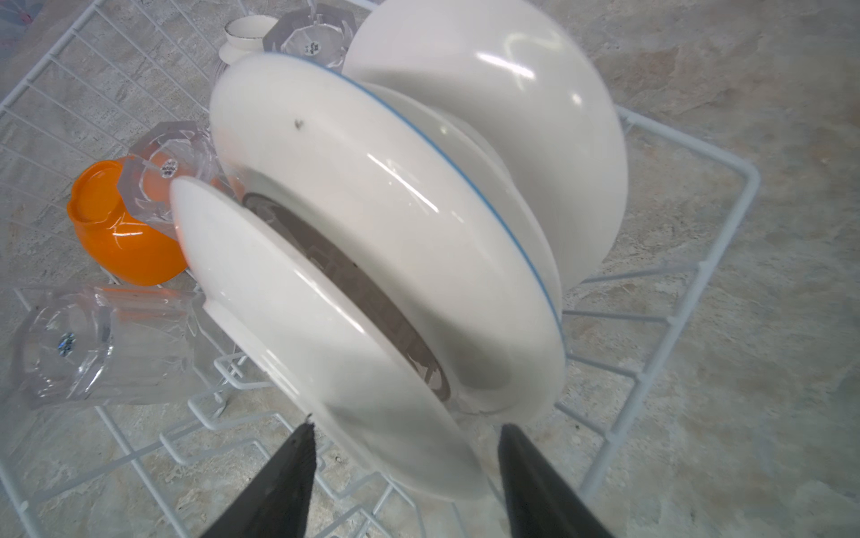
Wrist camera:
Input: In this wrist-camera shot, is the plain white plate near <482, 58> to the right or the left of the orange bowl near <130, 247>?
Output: Right
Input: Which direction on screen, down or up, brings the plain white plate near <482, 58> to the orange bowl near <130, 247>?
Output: Down
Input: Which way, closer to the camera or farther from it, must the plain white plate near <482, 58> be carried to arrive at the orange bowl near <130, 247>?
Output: Farther
